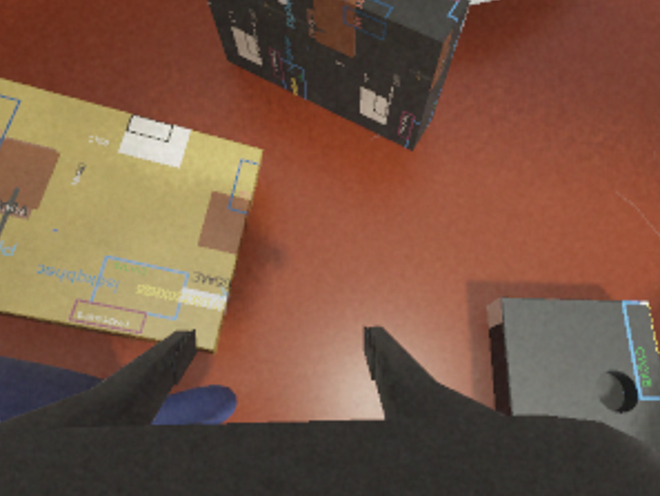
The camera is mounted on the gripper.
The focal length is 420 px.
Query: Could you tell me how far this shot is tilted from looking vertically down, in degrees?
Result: Roughly 20 degrees
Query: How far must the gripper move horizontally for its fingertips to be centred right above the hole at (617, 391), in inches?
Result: Roughly 5 inches
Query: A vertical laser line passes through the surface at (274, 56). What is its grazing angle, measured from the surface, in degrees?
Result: Roughly 0 degrees
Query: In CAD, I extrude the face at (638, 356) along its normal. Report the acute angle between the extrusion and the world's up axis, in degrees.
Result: Roughly 0 degrees
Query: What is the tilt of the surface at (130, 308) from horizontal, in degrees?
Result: Roughly 15 degrees
